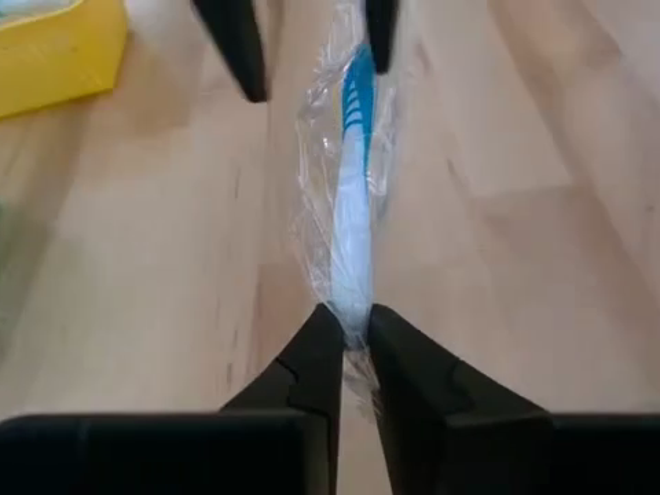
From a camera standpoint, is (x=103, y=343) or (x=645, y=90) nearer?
(x=103, y=343)

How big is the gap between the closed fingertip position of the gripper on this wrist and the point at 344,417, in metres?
0.051

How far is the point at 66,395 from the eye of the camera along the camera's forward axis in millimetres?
165

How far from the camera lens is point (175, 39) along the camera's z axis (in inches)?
12.36

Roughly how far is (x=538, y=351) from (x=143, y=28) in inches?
13.62

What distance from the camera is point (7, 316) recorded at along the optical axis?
0.192 metres

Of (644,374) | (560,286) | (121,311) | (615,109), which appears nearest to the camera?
(644,374)

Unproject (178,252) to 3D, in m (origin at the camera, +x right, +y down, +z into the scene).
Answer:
(-0.069, 0.002, 0.198)

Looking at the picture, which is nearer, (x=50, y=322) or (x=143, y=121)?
(x=50, y=322)

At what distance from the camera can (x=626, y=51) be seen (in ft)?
0.746

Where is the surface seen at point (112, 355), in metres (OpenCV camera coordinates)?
(-0.087, 0.043, 0.172)

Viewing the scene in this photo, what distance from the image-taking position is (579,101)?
0.698 ft

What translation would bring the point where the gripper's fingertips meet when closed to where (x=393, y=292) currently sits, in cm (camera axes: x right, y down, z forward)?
(1.8, -0.3, 6.0)

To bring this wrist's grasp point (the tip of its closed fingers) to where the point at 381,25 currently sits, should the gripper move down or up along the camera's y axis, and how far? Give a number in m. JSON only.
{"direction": "up", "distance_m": 0.074}

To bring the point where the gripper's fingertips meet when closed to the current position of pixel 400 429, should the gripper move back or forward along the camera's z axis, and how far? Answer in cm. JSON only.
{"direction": "back", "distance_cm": 3.4}

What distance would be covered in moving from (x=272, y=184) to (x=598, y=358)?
148mm

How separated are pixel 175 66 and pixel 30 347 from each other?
0.198m

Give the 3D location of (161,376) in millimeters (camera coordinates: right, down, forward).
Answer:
(-63, 48, 164)

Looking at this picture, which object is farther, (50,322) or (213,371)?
(50,322)

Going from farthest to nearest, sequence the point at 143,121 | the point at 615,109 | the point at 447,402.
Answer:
the point at 143,121 → the point at 615,109 → the point at 447,402

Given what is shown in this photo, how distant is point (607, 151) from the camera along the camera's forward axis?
0.192 metres

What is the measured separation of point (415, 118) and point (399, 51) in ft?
0.200

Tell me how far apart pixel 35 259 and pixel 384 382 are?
200 millimetres

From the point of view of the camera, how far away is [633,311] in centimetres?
15.1

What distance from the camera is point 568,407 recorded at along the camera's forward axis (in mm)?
137

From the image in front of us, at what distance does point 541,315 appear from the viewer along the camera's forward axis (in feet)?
0.509

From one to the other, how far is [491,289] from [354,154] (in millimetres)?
80
